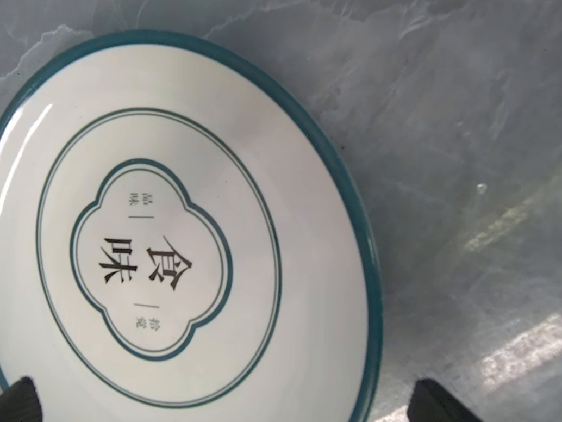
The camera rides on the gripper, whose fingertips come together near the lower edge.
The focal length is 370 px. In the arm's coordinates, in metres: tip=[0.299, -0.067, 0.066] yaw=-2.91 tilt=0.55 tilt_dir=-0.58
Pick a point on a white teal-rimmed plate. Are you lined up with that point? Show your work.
White teal-rimmed plate: at (175, 275)
Where the gripper would land: (271, 328)
Error right in the image ≈ -0.041 m
Error up in the image ≈ 0.013 m
Image right, in the arm's axes = (cos(yaw), sin(yaw)) = (cos(-2.91), sin(-2.91)) = (-0.973, -0.230)
Image up, in the arm's axes = (-sin(yaw), cos(yaw)) = (0.230, -0.973)
Move = error right × image right + error up × image up = -0.041 × (-0.973, -0.230) + 0.013 × (0.230, -0.973) = (0.043, -0.003) m
New position = tip + move = (0.299, -0.067) + (0.043, -0.003) = (0.342, -0.070) m
Distance to move = √(0.043² + (-0.003)²) = 0.043 m
Lined up (within 0.02 m)? 0.043 ≥ 0.02, so no
